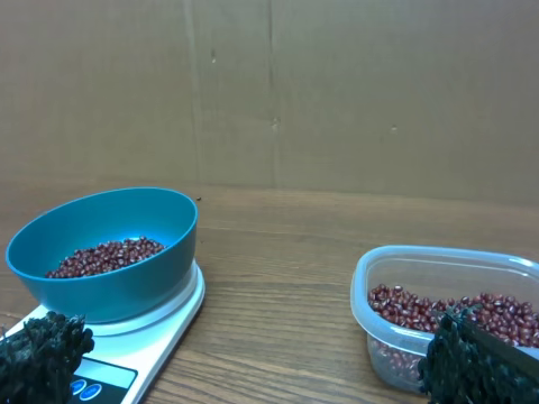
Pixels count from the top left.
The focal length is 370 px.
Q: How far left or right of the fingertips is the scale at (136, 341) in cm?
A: That's 10.7 centimeters left.
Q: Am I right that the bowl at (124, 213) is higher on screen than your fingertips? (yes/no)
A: Yes.
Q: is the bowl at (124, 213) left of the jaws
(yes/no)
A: Yes
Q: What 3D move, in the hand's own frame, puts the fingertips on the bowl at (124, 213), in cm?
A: It's 15.7 centimeters left, 11.5 centimeters down and 29.7 centimeters forward.
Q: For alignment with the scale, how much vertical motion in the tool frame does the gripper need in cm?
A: The scale is 16.8 centimeters down.
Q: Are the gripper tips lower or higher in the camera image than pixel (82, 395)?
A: In the camera image, the gripper tips appear higher than pixel (82, 395).
